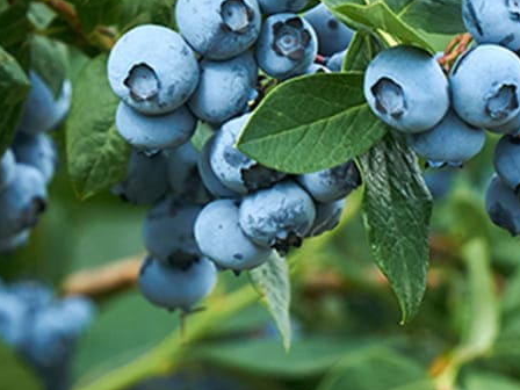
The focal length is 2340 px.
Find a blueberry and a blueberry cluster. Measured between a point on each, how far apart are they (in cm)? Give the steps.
Blueberry: pixel (152, 70), depth ~ 41.5 cm
Blueberry cluster: pixel (221, 99), depth ~ 42.0 cm
Difference across the image ~ 1.3 cm
Depth difference = 42.0 - 41.5 = 0.5 cm
Distance = sqrt(difference across the image**2 + depth difference**2) = sqrt(1.3**2 + 0.5**2) = 1.4 cm
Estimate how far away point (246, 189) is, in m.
0.425
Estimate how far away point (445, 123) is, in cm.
40.9
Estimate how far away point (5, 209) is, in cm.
48.6
